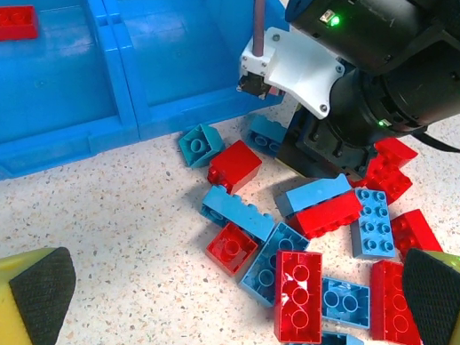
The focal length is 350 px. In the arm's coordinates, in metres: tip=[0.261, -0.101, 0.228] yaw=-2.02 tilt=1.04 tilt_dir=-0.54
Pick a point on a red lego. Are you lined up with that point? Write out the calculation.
Red lego: at (299, 269)
Spot straight below the gripper: (195, 325)
Gap right in the image: about 0.074 m
Gap up in the image: about 0.037 m
Image right, in the arm's axes = (cos(yaw), sin(yaw)) = (cos(-2.02), sin(-2.02)) = (-0.434, -0.901)
Image up, in the arm's axes = (-sin(yaw), cos(yaw)) = (0.901, -0.434)
Move = gap right * image right + gap up * image up = 0.074 * (-0.434, -0.901) + 0.037 * (0.901, -0.434) = (0.001, -0.083) m
Target = tip + move = (0.261, -0.101) + (0.001, -0.083) = (0.262, -0.184) m
Length of the move = sqrt(0.001^2 + (-0.083)^2) = 0.083 m
Lined up (within 0.02 m)? 0.083 >= 0.02, so no
